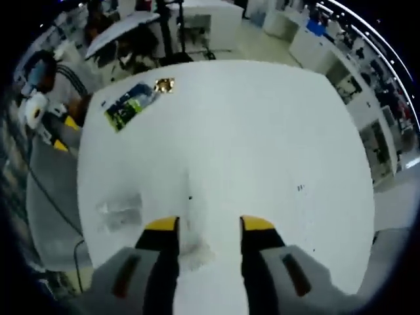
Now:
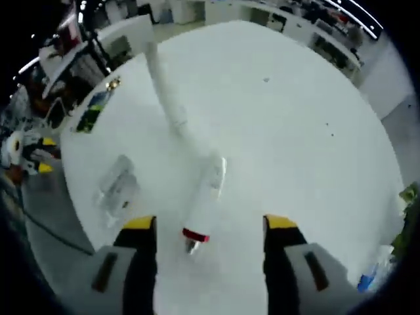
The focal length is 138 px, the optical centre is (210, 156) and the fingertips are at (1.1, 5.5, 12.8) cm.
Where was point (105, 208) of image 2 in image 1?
[106, 223]
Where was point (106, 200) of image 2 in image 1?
[108, 217]
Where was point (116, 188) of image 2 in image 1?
[120, 218]
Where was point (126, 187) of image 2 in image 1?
[129, 223]
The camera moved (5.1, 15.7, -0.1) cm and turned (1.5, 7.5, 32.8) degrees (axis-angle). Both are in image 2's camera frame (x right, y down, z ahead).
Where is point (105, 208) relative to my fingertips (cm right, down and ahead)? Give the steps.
In image 1: (106, 223)
Lens distortion: too large to triangulate
Depth by eye ≈ 17.6 cm
Right of the camera ≈ -18.2 cm
Down from the camera ≈ 9.1 cm
Offset = (right, down, depth) - fingertips = (-18.2, 9.1, 17.6) - (1.1, 5.5, 12.8) = (-19.3, 3.6, 4.8) cm
Between the fingers? no
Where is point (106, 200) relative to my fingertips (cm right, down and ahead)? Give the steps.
In image 1: (108, 217)
Lens distortion: too large to triangulate
Depth by eye ≈ 18.7 cm
Right of the camera ≈ -18.8 cm
Down from the camera ≈ 8.0 cm
Offset = (right, down, depth) - fingertips = (-18.8, 8.0, 18.7) - (1.1, 5.5, 12.8) = (-19.9, 2.5, 5.9) cm
Between the fingers? no
